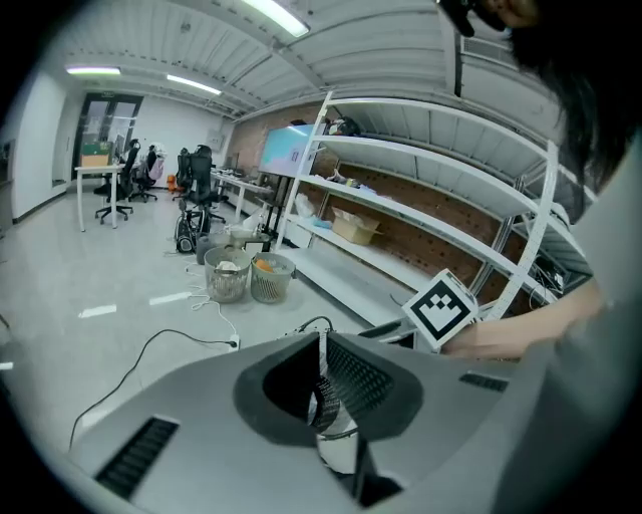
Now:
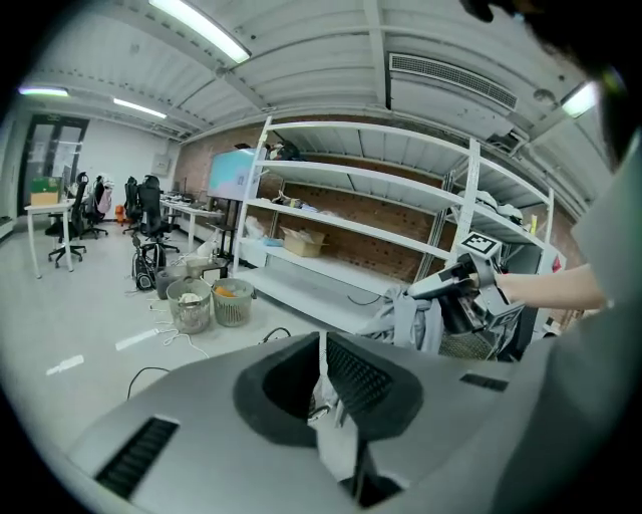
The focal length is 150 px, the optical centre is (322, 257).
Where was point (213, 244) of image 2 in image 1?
[259, 218]
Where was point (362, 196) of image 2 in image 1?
[425, 186]
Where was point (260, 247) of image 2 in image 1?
[307, 226]
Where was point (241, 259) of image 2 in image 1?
[284, 237]
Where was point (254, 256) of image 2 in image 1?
[298, 237]
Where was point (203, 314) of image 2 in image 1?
[238, 285]
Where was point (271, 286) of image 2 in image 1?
[312, 269]
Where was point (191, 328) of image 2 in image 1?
[223, 297]
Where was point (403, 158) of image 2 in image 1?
[474, 150]
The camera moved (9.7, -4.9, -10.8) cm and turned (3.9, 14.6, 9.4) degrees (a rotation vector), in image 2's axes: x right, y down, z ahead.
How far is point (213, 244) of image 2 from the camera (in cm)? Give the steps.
Match in image 1: (259, 218)
Lens distortion: too large to triangulate
Depth ≈ 186.0 cm
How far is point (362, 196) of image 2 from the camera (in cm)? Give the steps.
Match in image 1: (425, 186)
Lens distortion: too large to triangulate
Depth ≈ 168.9 cm
